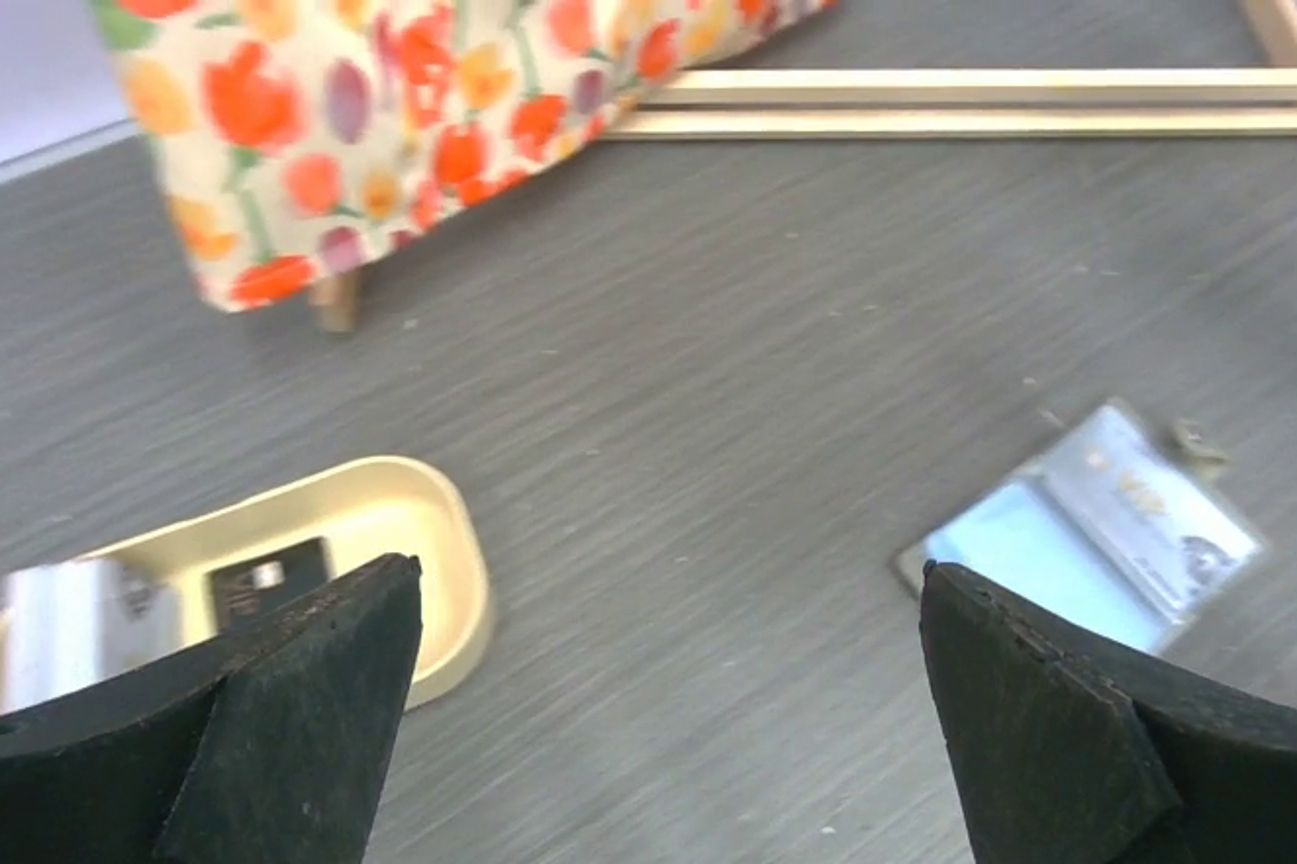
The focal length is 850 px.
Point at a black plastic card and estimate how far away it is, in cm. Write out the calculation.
Position in the image: (271, 578)
Endpoints: (212, 604), (328, 566)
Size in pixels = sqrt((328 - 212)^2 + (604 - 566)^2) = 122 px
Real size: about 5.2 cm
Distance from the camera = focal length * real size / size in pixels = 850 * 5.2 / 122 = 36.2 cm
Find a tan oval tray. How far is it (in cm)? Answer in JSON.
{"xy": [381, 504], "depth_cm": 38.9}
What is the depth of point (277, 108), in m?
0.303
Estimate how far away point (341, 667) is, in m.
0.114
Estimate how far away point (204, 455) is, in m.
0.408
